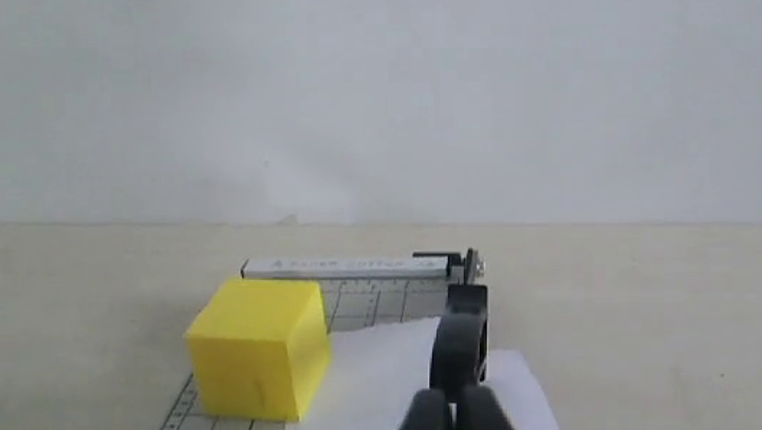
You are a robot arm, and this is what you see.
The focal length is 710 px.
the yellow cube at (257,339)_width:
3.5 in
camera-to-yellow cube at (257,339) distance:
15.7 in
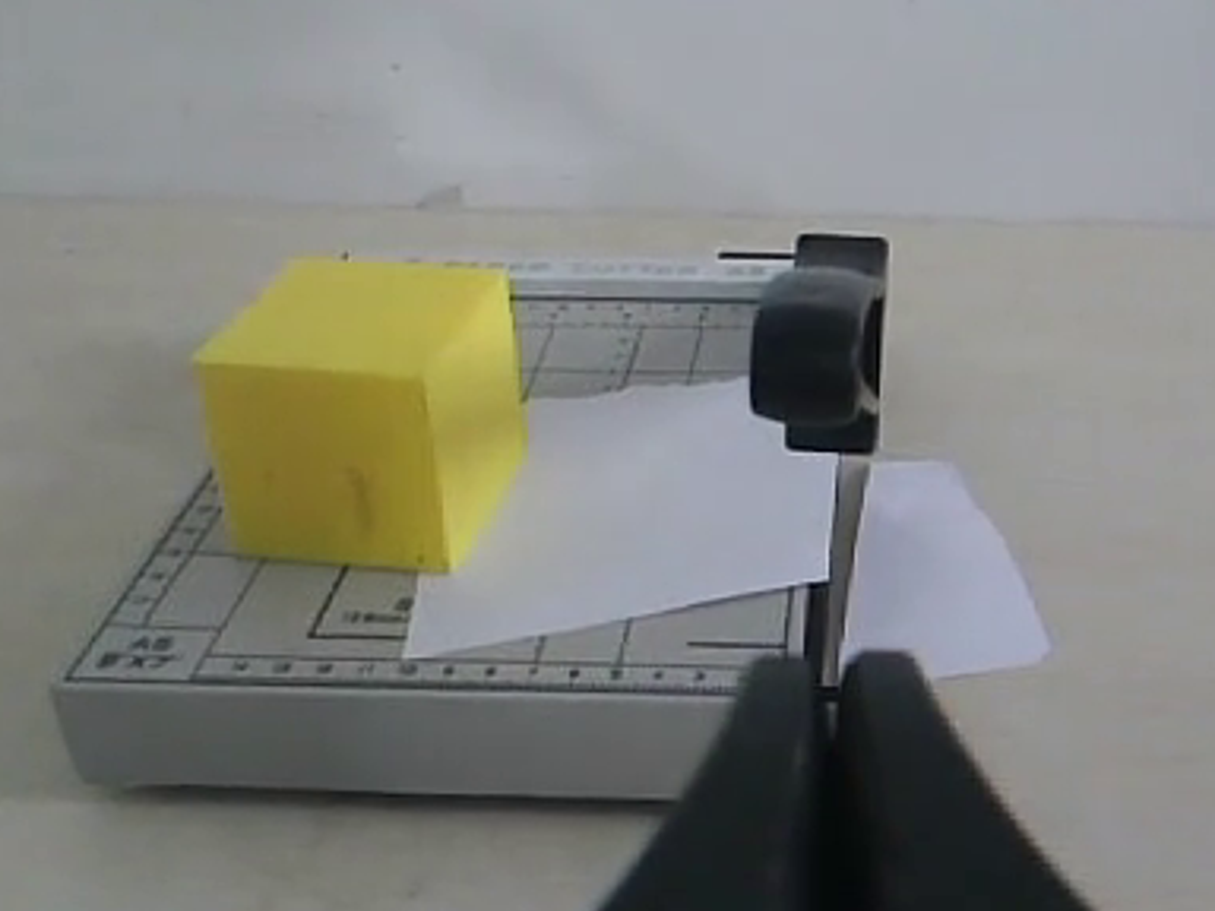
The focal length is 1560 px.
camera-to-yellow cube at (365,390) distance:
15.2 in
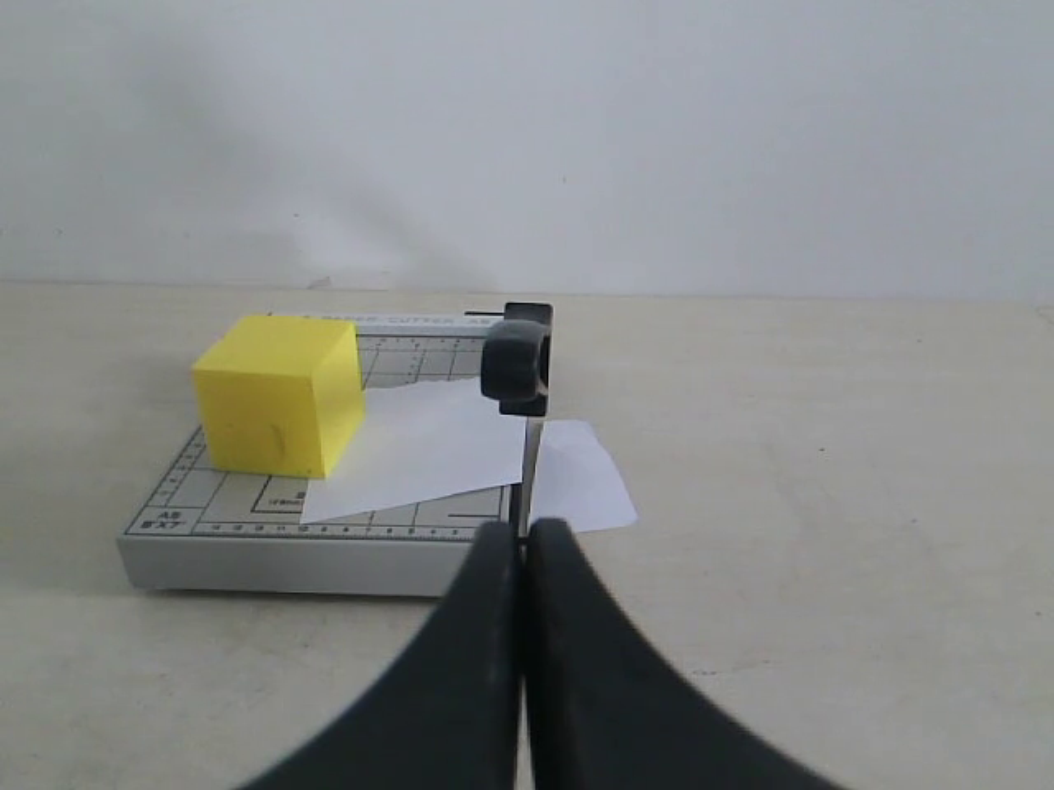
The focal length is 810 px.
camera-to-board at (209,527) distance:
15.0 in
